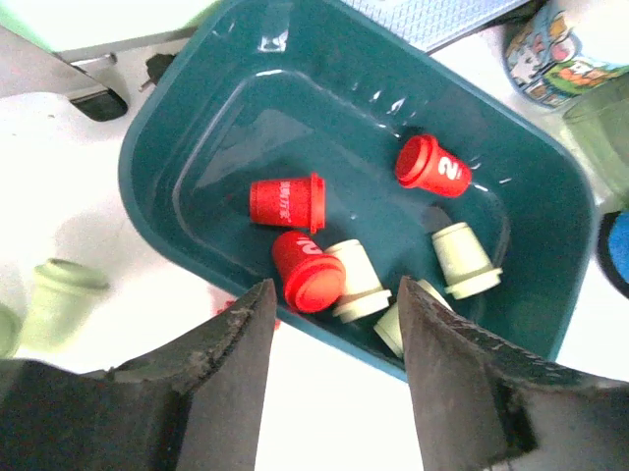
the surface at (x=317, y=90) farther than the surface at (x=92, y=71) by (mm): 54
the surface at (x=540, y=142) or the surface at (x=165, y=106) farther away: surface at (x=540, y=142)
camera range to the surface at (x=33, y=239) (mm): 215
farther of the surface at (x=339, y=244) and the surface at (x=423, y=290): surface at (x=339, y=244)
